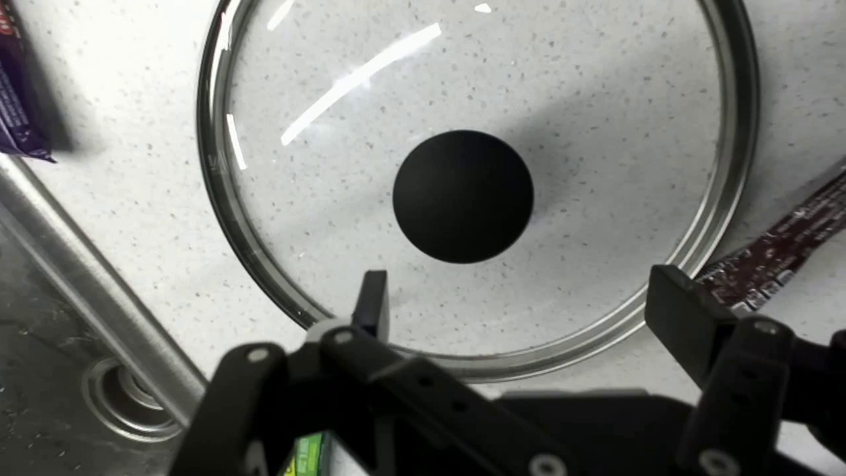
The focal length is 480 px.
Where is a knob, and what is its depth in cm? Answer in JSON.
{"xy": [462, 196], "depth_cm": 19.6}
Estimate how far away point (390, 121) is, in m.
0.25
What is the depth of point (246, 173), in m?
0.27
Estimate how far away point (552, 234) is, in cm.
27.3
